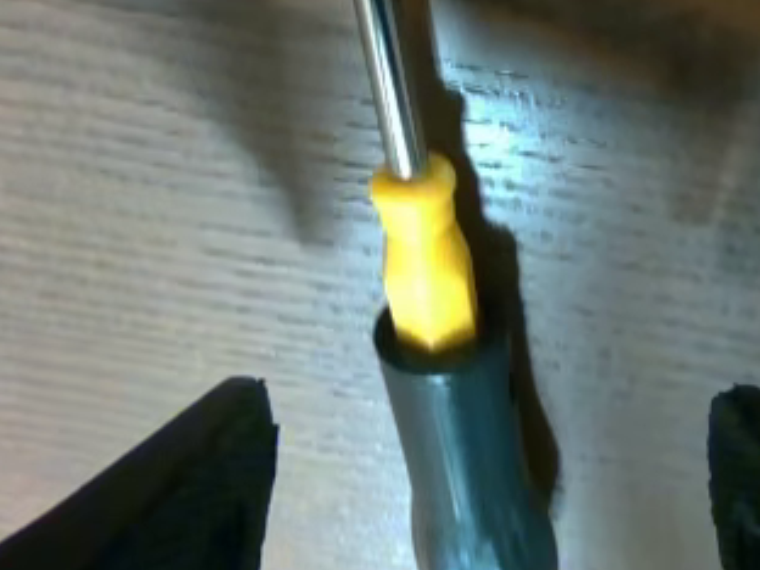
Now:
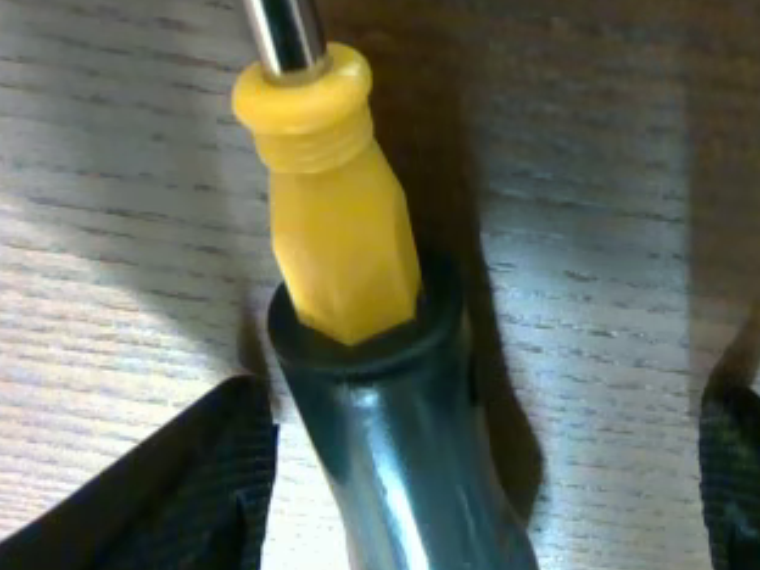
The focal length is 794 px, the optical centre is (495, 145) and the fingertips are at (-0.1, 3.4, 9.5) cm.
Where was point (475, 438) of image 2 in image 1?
[513, 429]
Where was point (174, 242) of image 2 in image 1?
[300, 283]
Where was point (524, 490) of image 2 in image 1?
[546, 477]
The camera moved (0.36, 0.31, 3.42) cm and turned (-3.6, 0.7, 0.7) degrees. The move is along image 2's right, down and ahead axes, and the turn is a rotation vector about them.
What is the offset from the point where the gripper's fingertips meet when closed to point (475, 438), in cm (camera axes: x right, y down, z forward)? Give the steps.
Match in image 1: (513, 429)
Lens distortion: small
Without the rotation = (513, 429) rotated by (3.6, -0.7, -0.7) degrees = (506, 374)
Shift in y = 374 - 438 = -64 px
Pixels from centre = 374 - 145 = 229 px
Depth = (focal length * move down - pixels from centre * move ahead) / shift = (794 * 0.31 - 229 * 3.42) / (-64) = (246.14 - 783.18) / (-64) = -537.04 / (-64) = 8.4 cm
Right of the camera = (x - centre x) * depth / focal length = (475 - 495) * 8.4 / 794 = -0.2 cm
Down from the camera = (y - centre y) * depth / focal length = (438 - 145) * 8.4 / 794 = 3.1 cm
Offset = (right, down, depth) - fingertips = (-0.2, 3.1, 8.4) - (-0.1, 3.4, 9.5) = (-0.1, -0.3, -1.1) cm
If I closed now, would that point be between the fingertips? yes
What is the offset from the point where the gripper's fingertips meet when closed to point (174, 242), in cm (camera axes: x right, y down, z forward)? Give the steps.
Match in image 1: (300, 283)
Lens distortion: small
Without the rotation = (300, 283) rotated by (3.6, -0.7, -0.7) degrees = (293, 235)
Shift in x = 293 - 174 = 119 px
Pixels from centre = 293 - 495 = -202 px
Depth = (focal length * move right - pixels from centre * move ahead) / shift = (794 * 0.36 - (-202) * 3.42) / 119 = (285.84 - (-690.84)) / 119 = 976.68 / 119 = 8.2 cm
Right of the camera = (x - centre x) * depth / focal length = (174 - 495) * 8.2 / 794 = -3.3 cm
Down from the camera = (y - centre y) * depth / focal length = (242 - 145) * 8.2 / 794 = 1.0 cm
Offset = (right, down, depth) - fingertips = (-3.3, 1.0, 8.2) - (-0.1, 3.4, 9.5) = (-3.2, -2.4, -1.3) cm
If I closed now, would that point be between the fingertips? no
